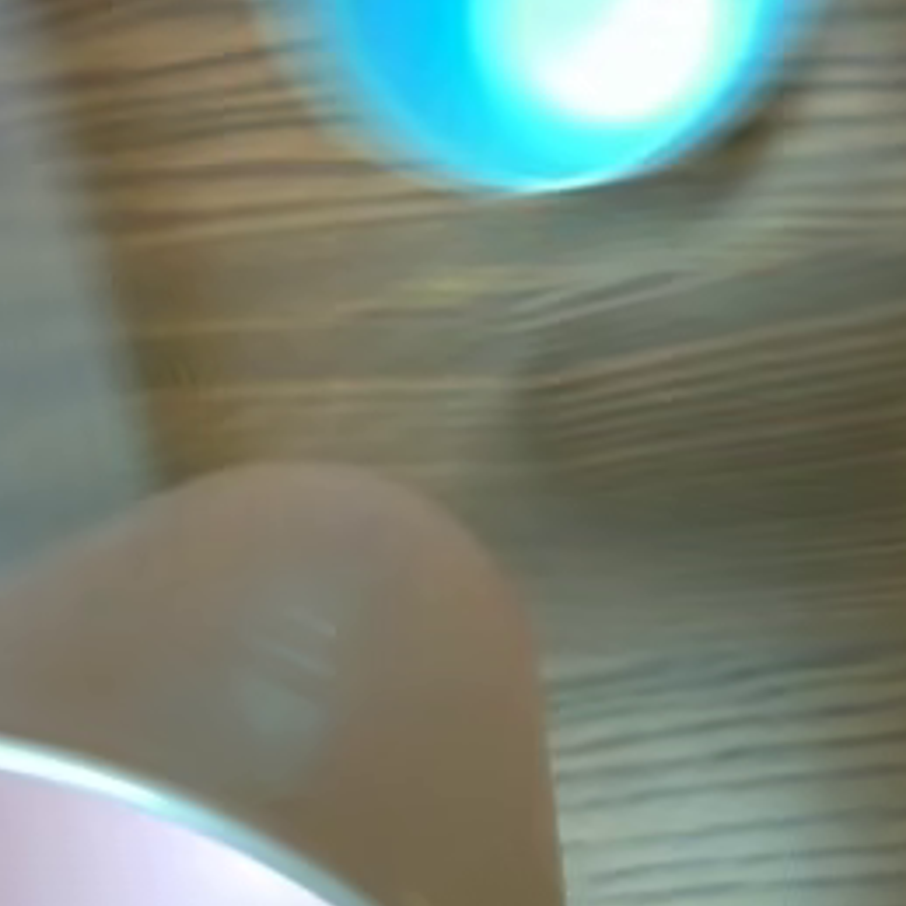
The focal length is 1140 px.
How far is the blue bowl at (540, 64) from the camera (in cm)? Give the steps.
Actual span ≈ 10.3 cm
Edges: (306, 66), (774, 66)
Span in the image = 774 − 306 = 468 px
Depth = focal length × actual span / span in the image = 1140 × 10.3 / 468 = 25.1 cm
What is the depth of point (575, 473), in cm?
27.1
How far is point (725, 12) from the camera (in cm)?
23.3
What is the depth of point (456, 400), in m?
0.271
